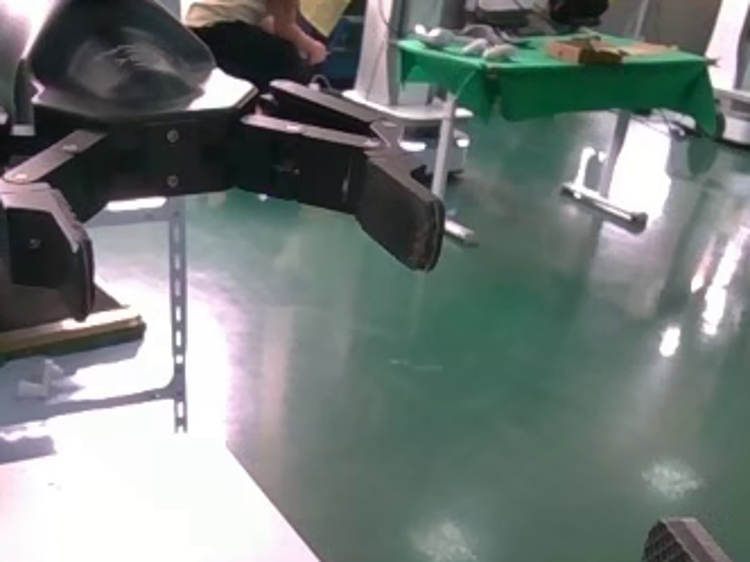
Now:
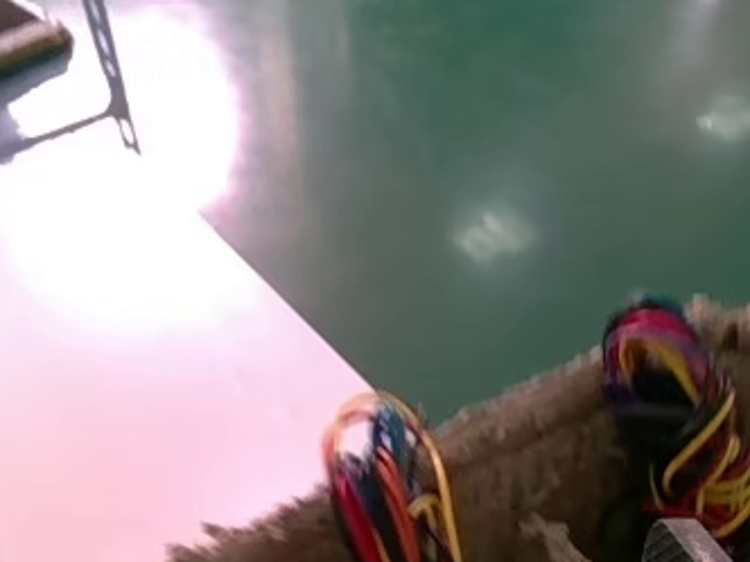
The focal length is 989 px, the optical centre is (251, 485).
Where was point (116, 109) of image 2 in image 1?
[174, 391]
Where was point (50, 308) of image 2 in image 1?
[150, 551]
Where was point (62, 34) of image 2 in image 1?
[137, 322]
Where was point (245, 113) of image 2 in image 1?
[263, 404]
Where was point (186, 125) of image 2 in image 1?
[211, 404]
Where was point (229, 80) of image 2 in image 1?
[253, 374]
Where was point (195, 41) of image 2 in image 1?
[227, 336]
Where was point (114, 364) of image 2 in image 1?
out of view
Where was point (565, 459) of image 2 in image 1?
out of view
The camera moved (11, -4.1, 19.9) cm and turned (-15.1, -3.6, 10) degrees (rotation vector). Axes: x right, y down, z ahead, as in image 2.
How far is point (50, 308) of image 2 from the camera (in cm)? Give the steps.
Same point in image 1: (150, 551)
Lens distortion: small
Without the rotation = (150, 551) rotated by (15.1, 3.6, -10) degrees = (202, 301)
Disparity in x = 202 - 50 = 152 px
Pixels from centre = 202 - 251 = -49 px
Depth = (focal length * move right - pixels from centre * move ahead) / disparity = (989 * 11 - (-49) * 19.9) / 152 = (10879 - (-975.1)) / 152 = 11854.1 / 152 = 78.0 cm
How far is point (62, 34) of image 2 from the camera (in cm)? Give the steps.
Same point in image 1: (137, 322)
Lens distortion: small
Without the rotation = (137, 322) rotated by (15.1, 3.6, -10) degrees = (141, 58)
Disparity in x = 141 - 62 = 79 px
Pixels from centre = 141 - 251 = -110 px
Depth = (focal length * move right - pixels from centre * move ahead) / disparity = (989 * 11 - (-110) * 19.9) / 79 = (10879 - (-2189)) / 79 = 13068 / 79 = 165.4 cm
